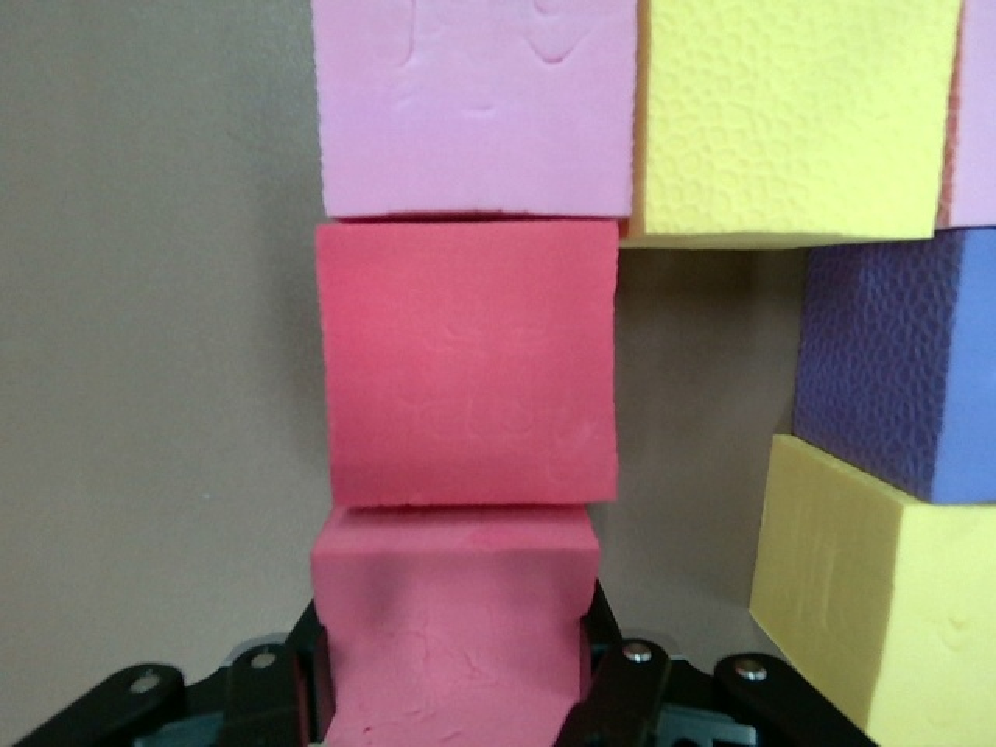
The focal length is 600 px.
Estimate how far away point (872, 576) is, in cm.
14.3
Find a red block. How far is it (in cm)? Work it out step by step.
Location: (455, 632)
Endpoints: (326, 629), (581, 626)
Size in pixels = √((581 − 326)² + (629 − 626)²) = 255 px
Actual size ≈ 5.5 cm
Depth = focal length × actual size / size in pixels = 600 × 5.5 / 255 = 12.9 cm
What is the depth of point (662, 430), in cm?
19.2
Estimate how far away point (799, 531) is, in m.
0.176
